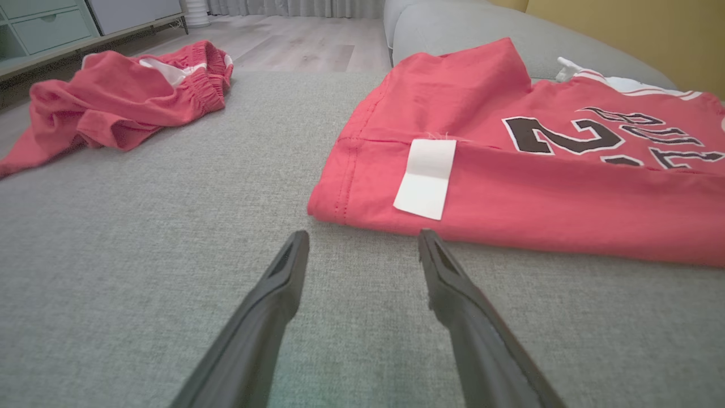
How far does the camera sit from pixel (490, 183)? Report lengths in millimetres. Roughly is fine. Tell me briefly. About 163 mm from the camera.
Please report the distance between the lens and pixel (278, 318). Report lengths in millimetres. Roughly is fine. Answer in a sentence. I'd say 75 mm.
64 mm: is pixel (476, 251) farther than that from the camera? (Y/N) Y
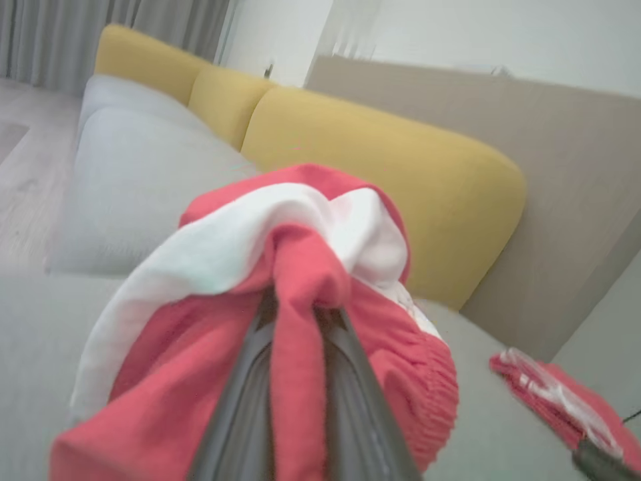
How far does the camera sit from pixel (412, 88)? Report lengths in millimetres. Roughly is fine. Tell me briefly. About 1178 mm from the camera.
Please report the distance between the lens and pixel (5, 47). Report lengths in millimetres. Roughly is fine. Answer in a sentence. I'd say 2355 mm.
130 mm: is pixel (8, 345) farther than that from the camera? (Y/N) Y
